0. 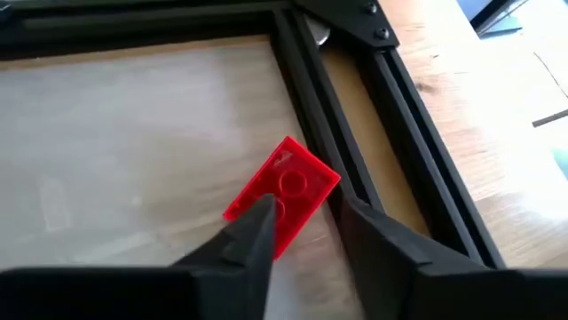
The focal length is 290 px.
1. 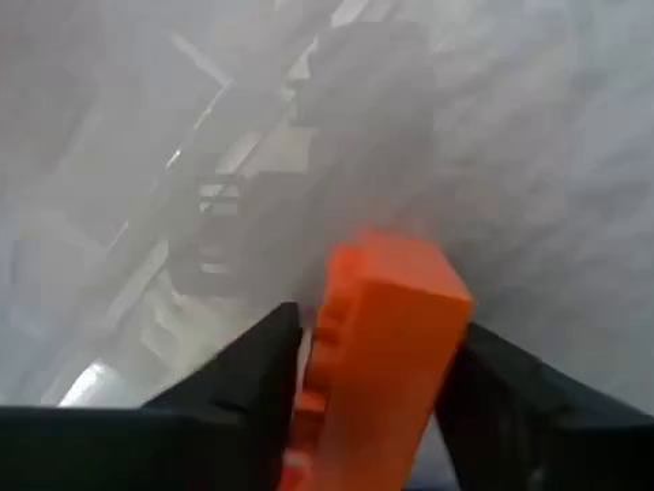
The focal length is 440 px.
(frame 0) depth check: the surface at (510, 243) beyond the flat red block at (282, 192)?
Yep

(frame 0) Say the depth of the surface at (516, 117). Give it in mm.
219

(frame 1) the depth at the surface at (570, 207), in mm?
100

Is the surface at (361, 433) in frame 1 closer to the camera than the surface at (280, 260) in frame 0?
Yep

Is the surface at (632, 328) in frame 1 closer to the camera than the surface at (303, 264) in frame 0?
Yep

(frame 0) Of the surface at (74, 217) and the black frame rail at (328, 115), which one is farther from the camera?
black frame rail at (328, 115)

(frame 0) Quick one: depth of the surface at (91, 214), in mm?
137

